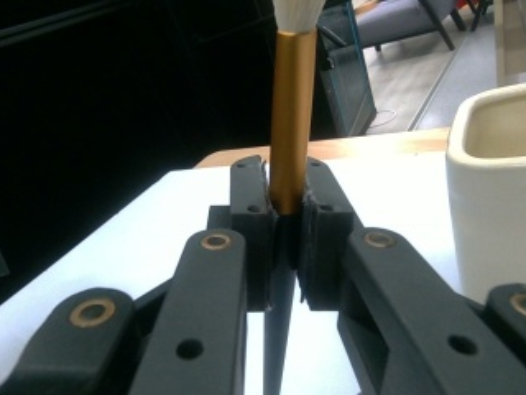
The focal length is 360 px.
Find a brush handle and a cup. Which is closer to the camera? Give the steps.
Brush handle: at (296, 45), depth ~ 8.0 cm
Cup: at (523, 144), depth ~ 18.7 cm
Comparison: 8.0 < 18.7
Answer: brush handle
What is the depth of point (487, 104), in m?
0.18
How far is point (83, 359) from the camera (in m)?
0.05
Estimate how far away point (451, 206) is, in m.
0.16
